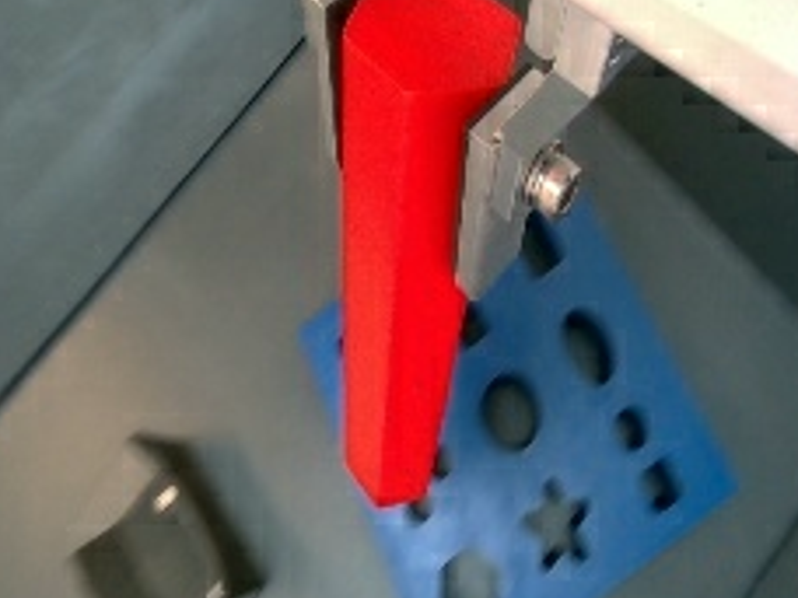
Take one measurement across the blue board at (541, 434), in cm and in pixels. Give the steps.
True size: about 22.4 cm
Edge pixels: (377, 523), (673, 364)
Size in pixels = sqrt((673 - 377)^2 + (523 - 364)^2) = 336 px
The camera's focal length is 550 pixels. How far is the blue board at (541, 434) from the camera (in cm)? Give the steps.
Depth = focal length * true size / size in pixels = 550 * 22.4 / 336 = 36.7 cm
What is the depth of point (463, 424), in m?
0.39
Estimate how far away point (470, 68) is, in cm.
12.1
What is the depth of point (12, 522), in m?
0.49
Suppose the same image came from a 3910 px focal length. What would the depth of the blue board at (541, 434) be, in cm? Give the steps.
Depth = focal length * true size / size in pixels = 3910 * 22.4 / 336 = 260.7 cm
